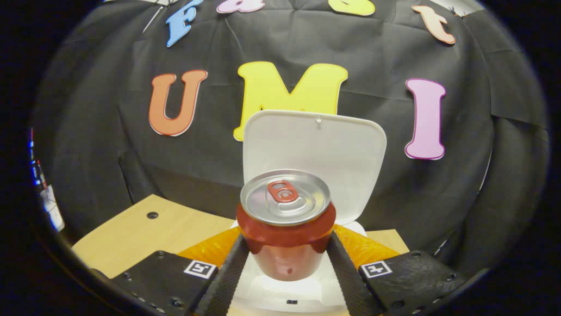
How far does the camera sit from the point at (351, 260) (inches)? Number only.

3.1

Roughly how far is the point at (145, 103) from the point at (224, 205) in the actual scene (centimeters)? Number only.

61.7

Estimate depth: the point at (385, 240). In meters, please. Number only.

0.501

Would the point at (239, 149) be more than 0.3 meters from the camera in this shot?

yes

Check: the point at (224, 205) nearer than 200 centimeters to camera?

yes

